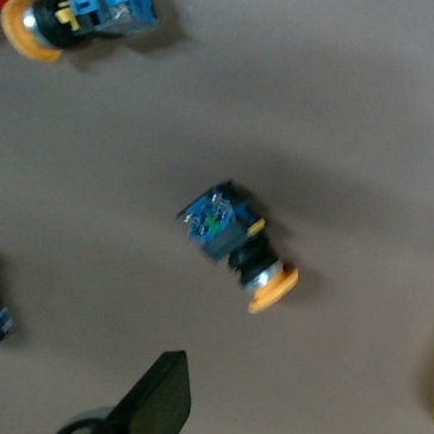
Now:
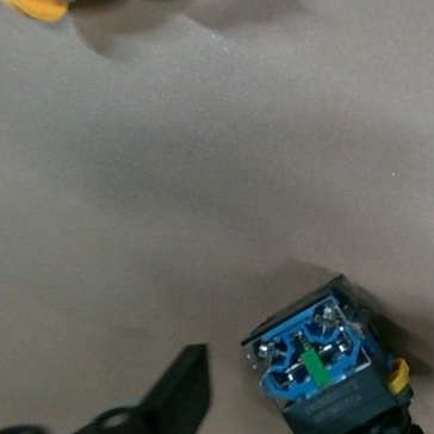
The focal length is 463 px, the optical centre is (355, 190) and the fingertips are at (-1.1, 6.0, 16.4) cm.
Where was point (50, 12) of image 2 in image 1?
[52, 56]
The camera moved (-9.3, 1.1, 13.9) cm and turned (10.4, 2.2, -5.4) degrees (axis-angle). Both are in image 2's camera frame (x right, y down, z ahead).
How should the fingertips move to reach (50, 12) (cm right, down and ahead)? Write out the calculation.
In image 1: (52, 56)
Lens distortion: small
Corrected for the turn = (52, 56) rotated by (-10.4, -2.2, 5.4) degrees = (49, 113)
Disparity in y = 113 − 12 = 101 px
Pixels from centre = 113 − 190 = -77 px
Depth = (focal length × move down − pixels from centre × move ahead) / disparity = (463 × 1.1 − (-77) × 13.9) / 101 = (509.3 − (-1070.3)) / 101 = 1579.6 / 101 = 15.6 cm
Right of the camera ≈ -10.4 cm
Down from the camera ≈ -6.1 cm
Offset = (right, down, depth) − fingertips = (-10.4, -6.1, 15.6) − (-1.1, 6.0, 16.4) = (-9.3, -12.1, -0.8) cm
Is that point where the fingertips would close? no
